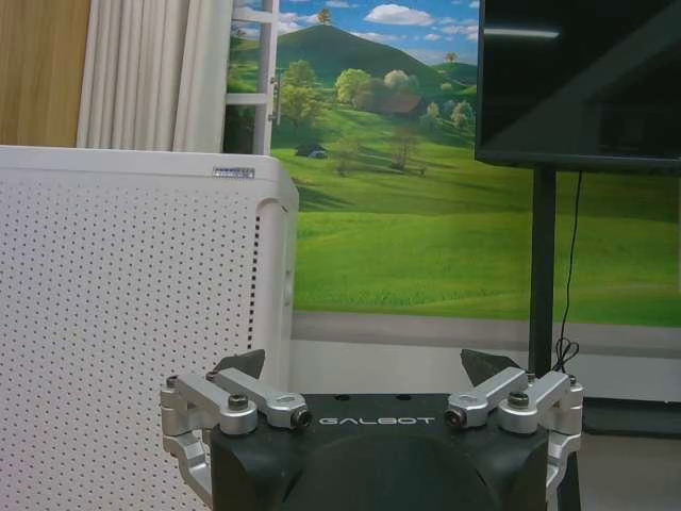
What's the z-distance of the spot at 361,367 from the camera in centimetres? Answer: 117 cm
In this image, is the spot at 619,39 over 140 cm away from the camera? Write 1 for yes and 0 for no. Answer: 0
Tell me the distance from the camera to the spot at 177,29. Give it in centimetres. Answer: 111 cm
